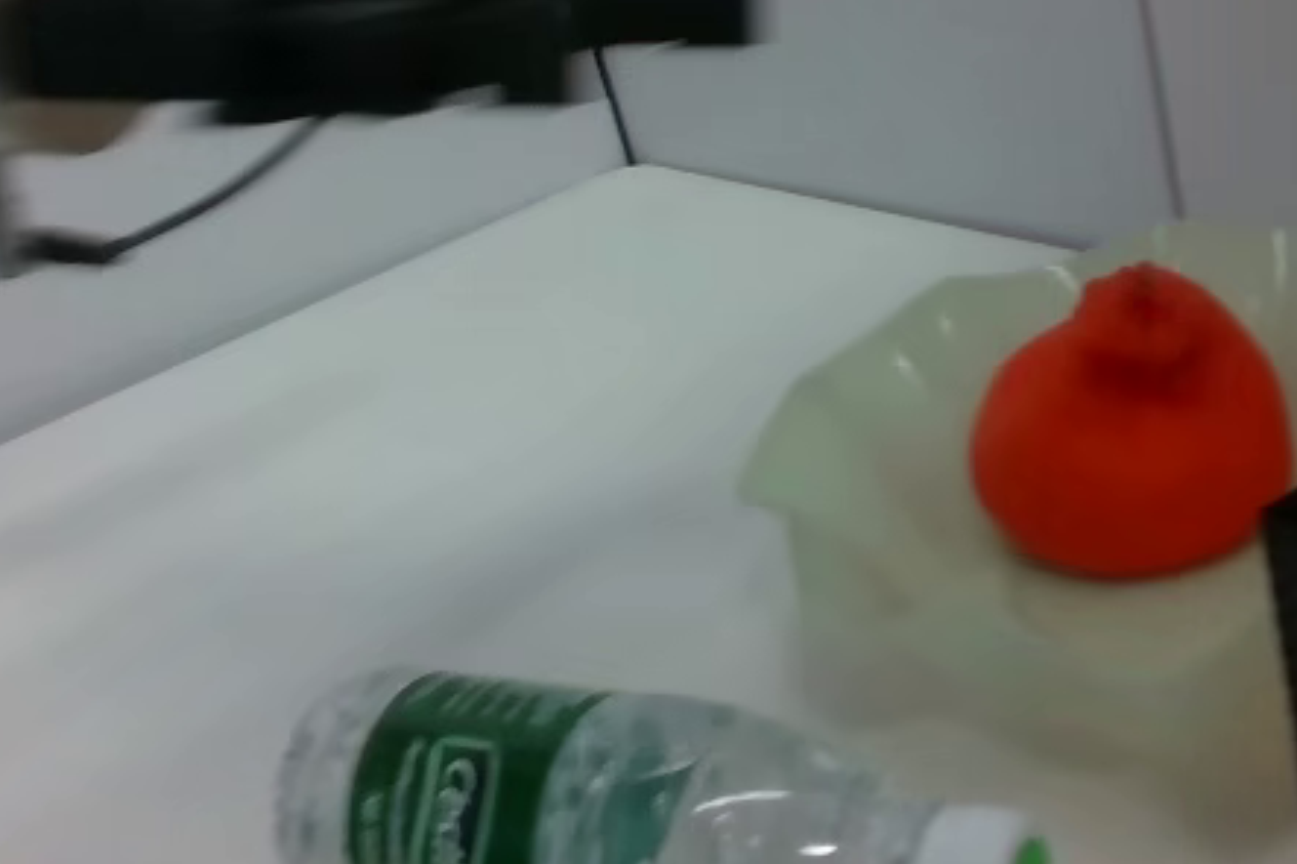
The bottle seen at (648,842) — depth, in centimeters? About 36.0 centimeters.
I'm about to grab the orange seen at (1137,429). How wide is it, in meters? It's about 0.086 meters across.
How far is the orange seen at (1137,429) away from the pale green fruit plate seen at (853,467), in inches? About 3.5 inches, straight-line.
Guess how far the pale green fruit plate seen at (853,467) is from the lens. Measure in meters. Maybe 0.521 meters.
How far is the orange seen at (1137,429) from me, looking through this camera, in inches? The depth is 18.3 inches.
